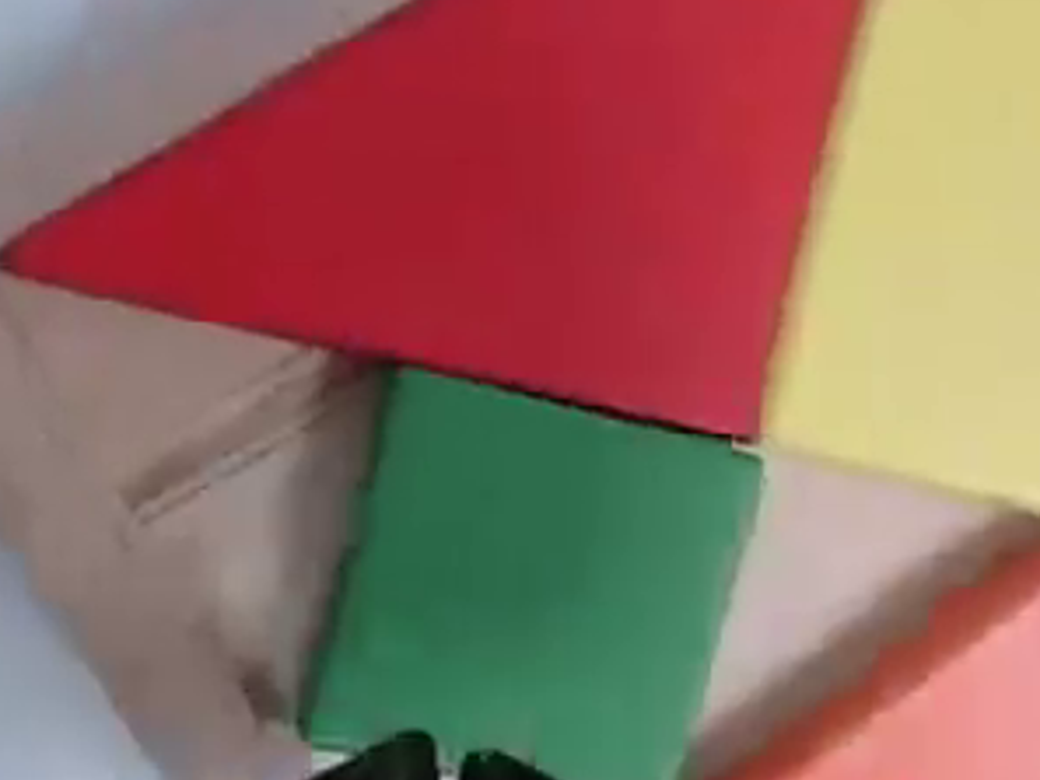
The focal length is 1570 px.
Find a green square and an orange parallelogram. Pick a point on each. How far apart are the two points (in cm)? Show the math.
Green square: at (530, 578), depth ≈ 14.4 cm
Orange parallelogram: at (1003, 722), depth ≈ 15.3 cm
Offset across the image ≈ 4.8 cm
Depth offset = 15.3 - 14.4 = 0.9 cm
Straight-line distance = √(offset across the image² + depth offset²) = √(4.8² + 0.9²) = 4.9 cm
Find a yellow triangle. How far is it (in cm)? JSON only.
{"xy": [1027, 236], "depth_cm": 14.8}
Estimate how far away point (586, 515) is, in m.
0.14
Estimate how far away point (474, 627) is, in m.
0.14
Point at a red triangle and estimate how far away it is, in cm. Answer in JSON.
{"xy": [555, 131], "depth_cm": 14.1}
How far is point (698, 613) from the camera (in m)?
0.15
